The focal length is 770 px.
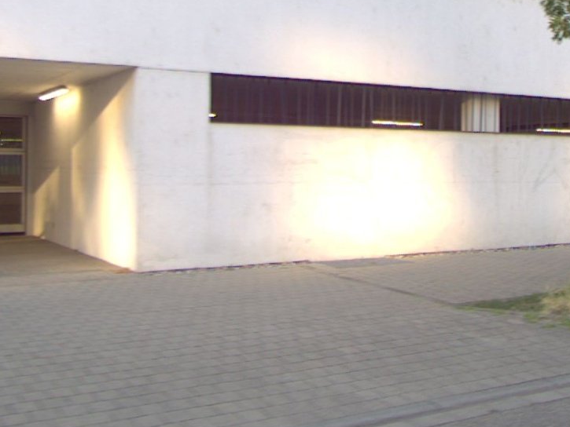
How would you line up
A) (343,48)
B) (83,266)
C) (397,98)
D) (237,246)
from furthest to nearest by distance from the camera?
(397,98), (343,48), (237,246), (83,266)

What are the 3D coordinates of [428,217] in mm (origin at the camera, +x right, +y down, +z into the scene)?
(2090, 45, 11264)

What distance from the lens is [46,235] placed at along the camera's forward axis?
12187mm

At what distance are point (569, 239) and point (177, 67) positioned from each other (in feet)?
22.5

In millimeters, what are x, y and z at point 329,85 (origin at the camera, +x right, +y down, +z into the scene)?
(687, -1920, 11979)

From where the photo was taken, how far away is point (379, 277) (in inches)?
332

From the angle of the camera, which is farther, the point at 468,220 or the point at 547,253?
the point at 468,220

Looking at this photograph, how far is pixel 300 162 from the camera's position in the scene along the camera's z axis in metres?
10.2

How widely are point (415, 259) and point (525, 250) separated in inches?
78.2

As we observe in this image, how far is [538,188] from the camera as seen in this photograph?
1242 centimetres

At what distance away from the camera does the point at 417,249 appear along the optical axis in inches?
426

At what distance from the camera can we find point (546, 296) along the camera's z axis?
724 cm

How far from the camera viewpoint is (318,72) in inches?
401

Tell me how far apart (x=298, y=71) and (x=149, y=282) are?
11.0 feet

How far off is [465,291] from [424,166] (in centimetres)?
374

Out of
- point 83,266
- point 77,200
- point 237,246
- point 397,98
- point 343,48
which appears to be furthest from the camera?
point 397,98

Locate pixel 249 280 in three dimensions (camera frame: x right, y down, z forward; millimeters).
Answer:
(-363, 665, 8098)

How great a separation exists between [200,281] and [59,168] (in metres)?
4.23

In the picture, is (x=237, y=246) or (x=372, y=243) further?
(x=372, y=243)

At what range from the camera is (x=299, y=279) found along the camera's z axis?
8.21 metres

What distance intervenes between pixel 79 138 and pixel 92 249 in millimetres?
1596

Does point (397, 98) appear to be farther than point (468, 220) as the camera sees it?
Yes

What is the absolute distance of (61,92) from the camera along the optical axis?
1178 cm
